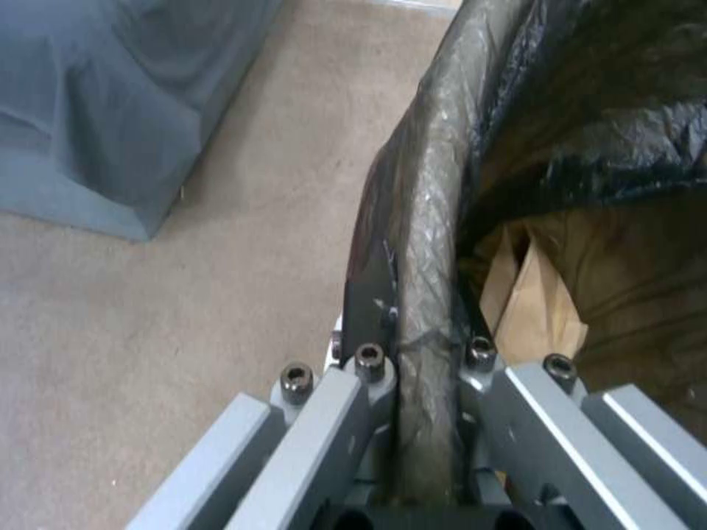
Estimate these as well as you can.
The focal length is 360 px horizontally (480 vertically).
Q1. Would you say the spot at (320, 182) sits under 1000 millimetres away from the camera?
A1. Yes.

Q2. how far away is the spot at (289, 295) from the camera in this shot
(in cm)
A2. The spot at (289, 295) sits about 59.2 centimetres away.

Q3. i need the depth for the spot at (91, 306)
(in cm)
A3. Looks like 57.5 centimetres.

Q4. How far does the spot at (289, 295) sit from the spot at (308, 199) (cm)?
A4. Roughly 16.8 centimetres.

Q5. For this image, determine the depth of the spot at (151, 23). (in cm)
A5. I'd say 47.8 centimetres.

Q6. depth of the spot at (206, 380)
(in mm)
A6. Close to 522 millimetres.

